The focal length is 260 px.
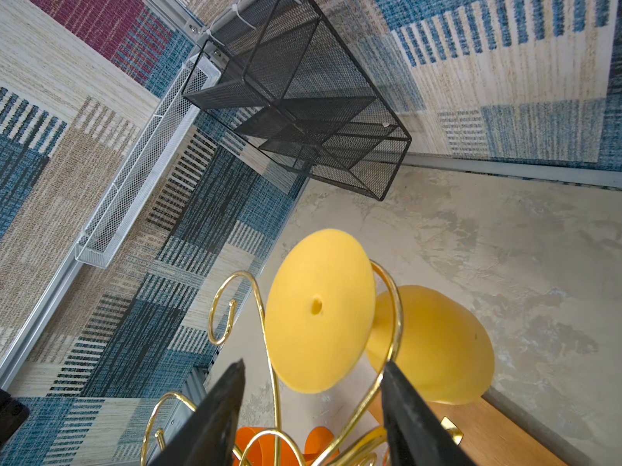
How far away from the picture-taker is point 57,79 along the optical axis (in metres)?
0.484

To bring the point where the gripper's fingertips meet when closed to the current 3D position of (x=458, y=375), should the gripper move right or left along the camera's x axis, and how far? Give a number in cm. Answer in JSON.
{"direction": "right", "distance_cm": 9.6}

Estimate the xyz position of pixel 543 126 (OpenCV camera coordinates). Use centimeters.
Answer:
(31.8, -13.8, 35.6)

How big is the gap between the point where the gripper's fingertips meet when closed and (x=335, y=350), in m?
0.022

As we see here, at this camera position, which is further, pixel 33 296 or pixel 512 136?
pixel 33 296

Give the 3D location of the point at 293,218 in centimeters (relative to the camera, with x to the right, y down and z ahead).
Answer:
(-5.1, -4.0, 75.8)

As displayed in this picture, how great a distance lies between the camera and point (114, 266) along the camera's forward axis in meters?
0.619

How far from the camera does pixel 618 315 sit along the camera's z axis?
29.1 centimetres

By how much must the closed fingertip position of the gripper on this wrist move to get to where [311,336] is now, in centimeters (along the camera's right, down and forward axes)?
(0.1, -0.3, 3.1)

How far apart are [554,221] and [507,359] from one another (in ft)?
0.611

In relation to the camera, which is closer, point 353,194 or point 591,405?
point 591,405

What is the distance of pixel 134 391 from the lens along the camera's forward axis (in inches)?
28.39

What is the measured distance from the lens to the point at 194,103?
52.1 cm

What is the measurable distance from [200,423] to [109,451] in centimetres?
98.3

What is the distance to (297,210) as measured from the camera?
759 mm

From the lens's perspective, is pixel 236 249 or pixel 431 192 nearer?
pixel 431 192

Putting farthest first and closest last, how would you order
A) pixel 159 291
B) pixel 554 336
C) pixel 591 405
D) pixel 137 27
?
pixel 159 291 > pixel 137 27 > pixel 554 336 > pixel 591 405

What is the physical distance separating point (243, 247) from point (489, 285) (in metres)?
0.630

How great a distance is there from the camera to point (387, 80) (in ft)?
1.437

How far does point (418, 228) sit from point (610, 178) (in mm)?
250

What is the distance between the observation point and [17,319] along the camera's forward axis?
1.766 feet

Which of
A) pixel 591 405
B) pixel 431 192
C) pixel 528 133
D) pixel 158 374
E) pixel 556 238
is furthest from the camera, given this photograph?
pixel 158 374

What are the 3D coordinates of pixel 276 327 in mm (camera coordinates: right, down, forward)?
(-19, 49, 145)

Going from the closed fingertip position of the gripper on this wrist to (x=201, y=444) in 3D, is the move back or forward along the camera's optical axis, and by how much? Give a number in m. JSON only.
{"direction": "back", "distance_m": 0.033}

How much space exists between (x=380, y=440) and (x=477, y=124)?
0.434 m

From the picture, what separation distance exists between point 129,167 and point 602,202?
0.795m

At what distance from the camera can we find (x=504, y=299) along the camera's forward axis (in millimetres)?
364
